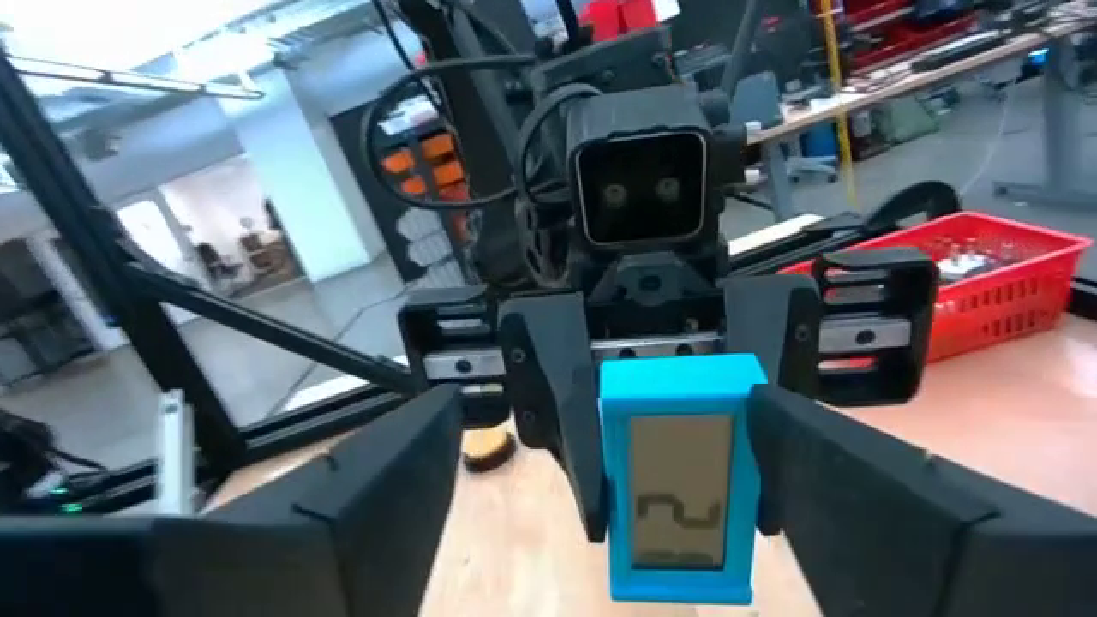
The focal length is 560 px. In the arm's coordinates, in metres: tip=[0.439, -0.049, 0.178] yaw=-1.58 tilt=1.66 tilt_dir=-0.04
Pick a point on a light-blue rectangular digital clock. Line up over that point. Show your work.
Light-blue rectangular digital clock: at (672, 400)
Going straight down, the gripper lands at: (635, 490)
Gap right in the picture ≈ 0.013 m
Gap up in the picture ≈ 0.002 m
Picture right, in the arm's axes = (cos(yaw), sin(yaw)) = (cos(-1.58), sin(-1.58)) = (-0.009, -1.000)
Picture up, in the arm's axes = (-sin(yaw), cos(yaw)) = (1.000, -0.009)
Move = gap right · picture right + gap up · picture up = 0.013 · (-0.009, -1.000) + 0.002 · (1.000, -0.009) = (0.002, -0.013) m
Goal = tip + move = (0.439, -0.049) + (0.002, -0.013) = (0.441, -0.062) m
Length of the move = √(0.002² + (-0.013)²) = 0.013 m
Lined up to begin with (within 0.02 m)? 0.013 < 0.02, so yes
